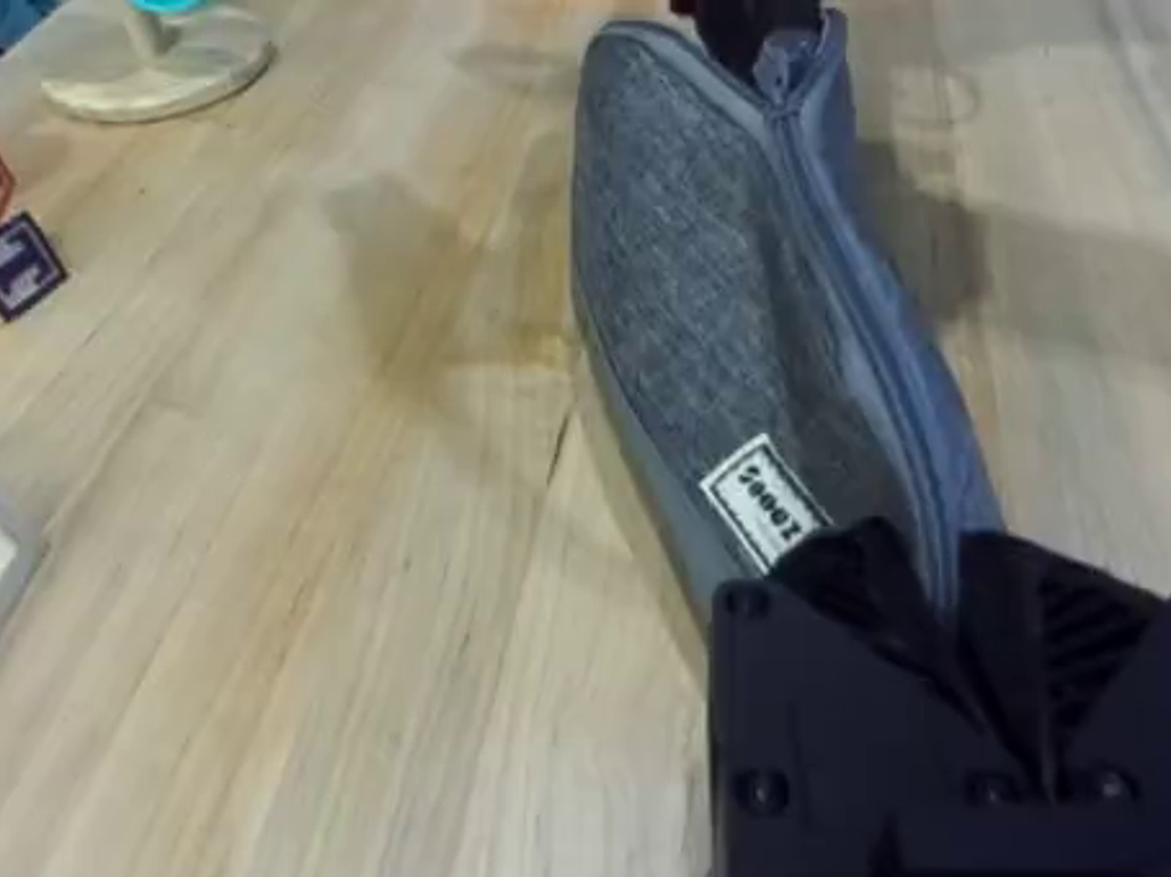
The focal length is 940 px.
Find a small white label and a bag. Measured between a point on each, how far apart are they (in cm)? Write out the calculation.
Small white label: at (762, 501), depth ~ 22.4 cm
Bag: at (785, 408), depth ~ 22.7 cm
Difference in the image plane ~ 2.3 cm
Depth difference = 22.7 - 22.4 = 0.3 cm
Straight-line distance = sqrt(difference in the image plane**2 + depth difference**2) = sqrt(2.3**2 + 0.3**2) = 2.3 cm
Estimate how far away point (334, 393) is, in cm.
30.5
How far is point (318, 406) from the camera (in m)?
0.301
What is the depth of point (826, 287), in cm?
21.1
